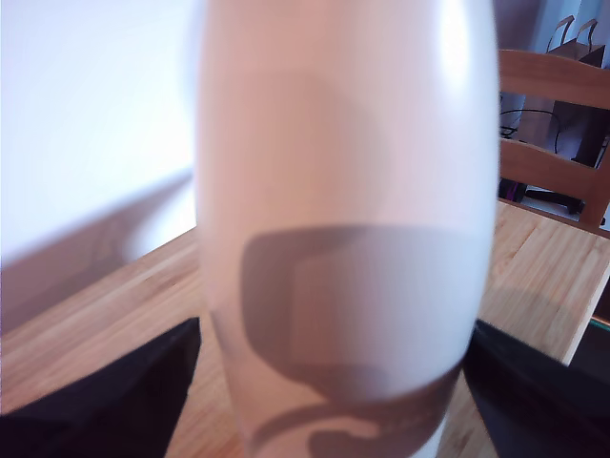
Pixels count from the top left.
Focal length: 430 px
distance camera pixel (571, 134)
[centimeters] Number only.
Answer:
133.3
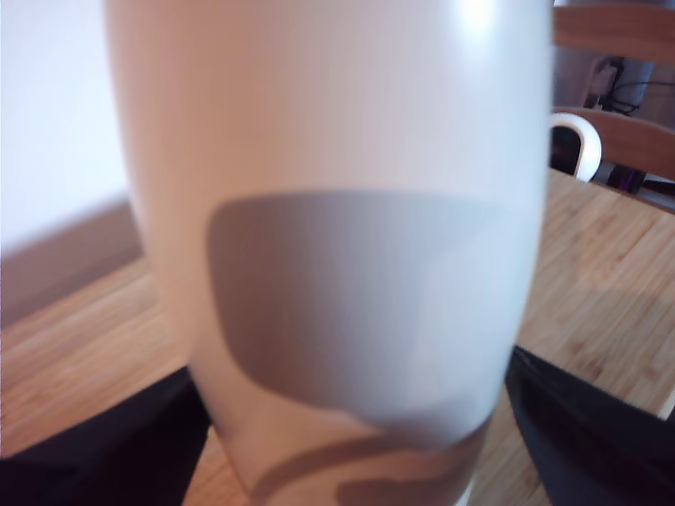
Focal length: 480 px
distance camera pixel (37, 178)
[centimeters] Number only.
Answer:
36.2
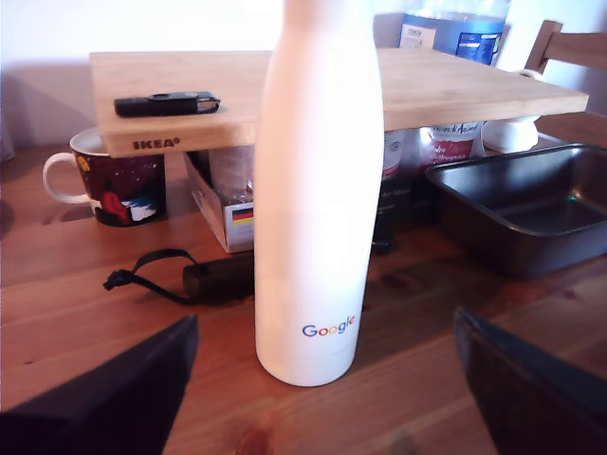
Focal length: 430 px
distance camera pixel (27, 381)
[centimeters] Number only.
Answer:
27.2
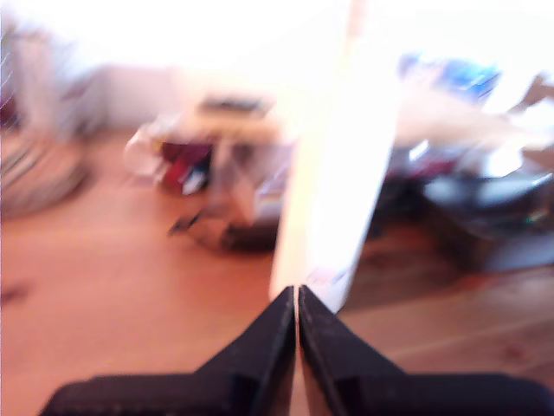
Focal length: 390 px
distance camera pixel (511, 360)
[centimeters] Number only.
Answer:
34.9
